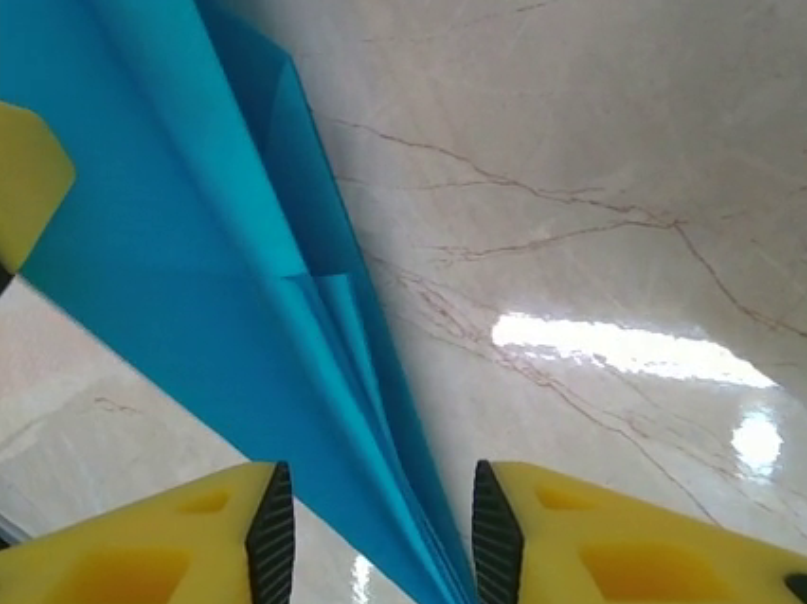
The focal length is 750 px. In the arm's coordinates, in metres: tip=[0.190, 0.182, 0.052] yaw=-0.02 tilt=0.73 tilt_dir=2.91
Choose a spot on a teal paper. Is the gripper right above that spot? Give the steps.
Teal paper: pixel (199, 245)
Spot straight below the gripper: (558, 361)
Error right in the image ≈ -0.073 m
Error up in the image ≈ 0.010 m
Image right, in the arm's axes = (cos(yaw), sin(yaw)) = (cos(-0.02), sin(-0.02)) = (1.000, -0.020)
Image up, in the arm's axes = (-sin(yaw), cos(yaw)) = (0.020, 1.000)
Move = error right * image right + error up * image up = -0.073 * (1.000, -0.020) + 0.010 * (0.020, 1.000) = (-0.073, 0.011) m
Target = tip + move = (0.190, 0.182) + (-0.073, 0.011) = (0.117, 0.193) m
Length of the move = sqrt((-0.073)^2 + 0.011^2) = 0.074 m
Lined up (within 0.02 m)? 0.074 >= 0.02, so no
